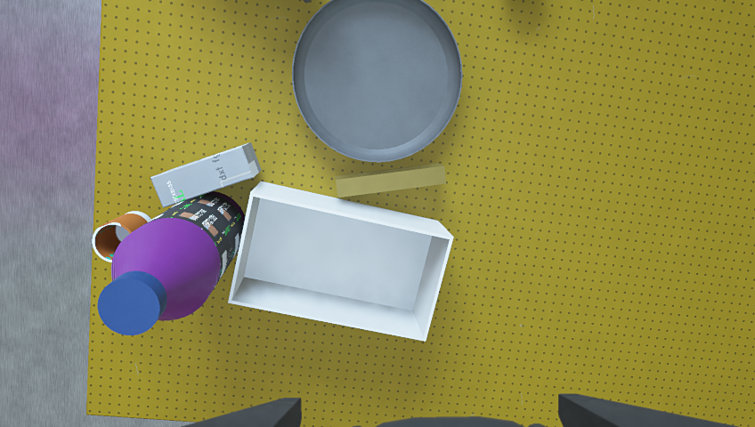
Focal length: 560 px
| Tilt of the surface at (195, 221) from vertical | 0° |
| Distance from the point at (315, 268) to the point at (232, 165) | 4.7 inches |
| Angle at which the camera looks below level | 78° |
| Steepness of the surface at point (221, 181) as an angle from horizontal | 1° |
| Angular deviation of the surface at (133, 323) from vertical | 90° |
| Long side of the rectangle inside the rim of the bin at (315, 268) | 5.9 inches |
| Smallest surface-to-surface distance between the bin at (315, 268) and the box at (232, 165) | 0.3 inches |
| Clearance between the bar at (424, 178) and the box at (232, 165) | 2.4 inches |
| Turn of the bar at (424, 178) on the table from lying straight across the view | 7° |
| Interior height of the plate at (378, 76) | 0.5 inches |
